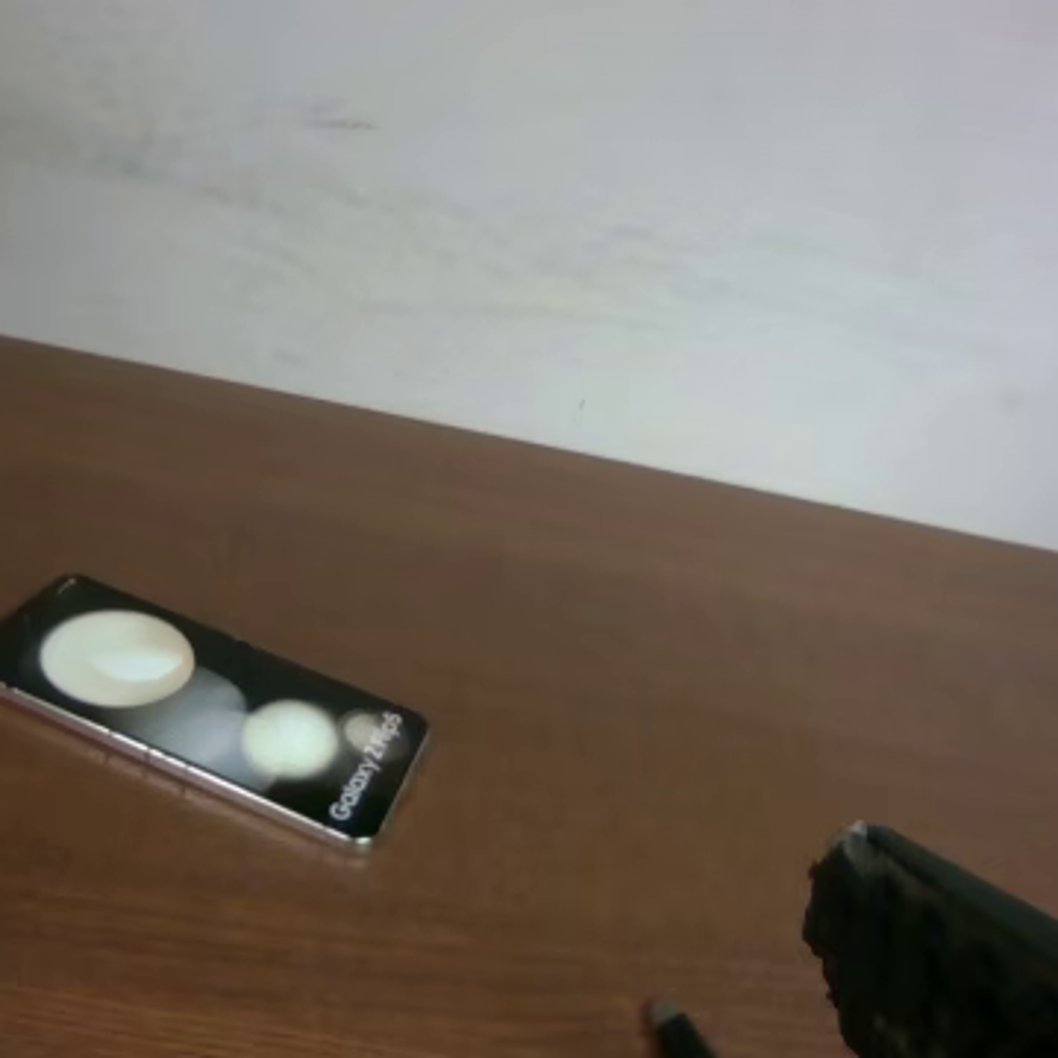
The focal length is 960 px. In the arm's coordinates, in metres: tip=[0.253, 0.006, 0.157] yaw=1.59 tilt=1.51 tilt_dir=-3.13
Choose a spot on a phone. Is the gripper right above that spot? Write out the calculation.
Phone: pixel (189, 700)
Spot straight below the gripper: below the picture
Error right in the picture: about -0.047 m
Error up in the picture: about 0.207 m
Picture right, in the arm's axes = (cos(yaw), sin(yaw)) = (cos(1.59), sin(1.59)) = (-0.019, 1.000)
Picture up, in the arm's axes = (-sin(yaw), cos(yaw)) = (-1.000, -0.019)
Move = error right * picture right + error up * picture up = -0.047 * (-0.019, 1.000) + 0.207 * (-1.000, -0.019) = (-0.206, -0.051) m
New position = tip + move = (0.253, 0.006) + (-0.206, -0.051) = (0.047, -0.045) m
Distance to move = sqrt((-0.206)^2 + (-0.051)^2) = 0.212 m
Lined up (within 0.02 m)? 0.212 >= 0.02, so no
